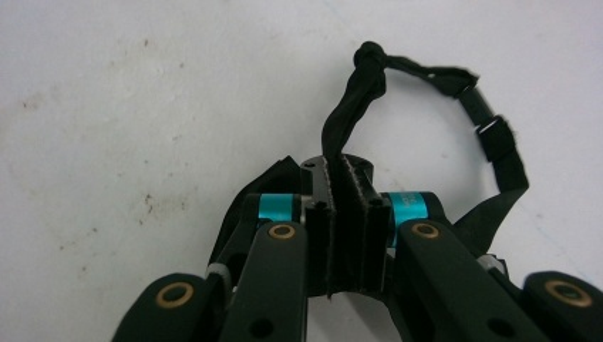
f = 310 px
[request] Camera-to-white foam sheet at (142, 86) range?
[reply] 141 millimeters
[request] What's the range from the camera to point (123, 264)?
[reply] 117 millimeters
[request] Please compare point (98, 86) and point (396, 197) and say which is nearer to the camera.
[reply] point (396, 197)
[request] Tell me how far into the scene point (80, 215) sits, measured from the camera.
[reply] 120 millimeters
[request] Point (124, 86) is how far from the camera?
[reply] 140 millimeters
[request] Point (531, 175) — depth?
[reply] 148 millimeters
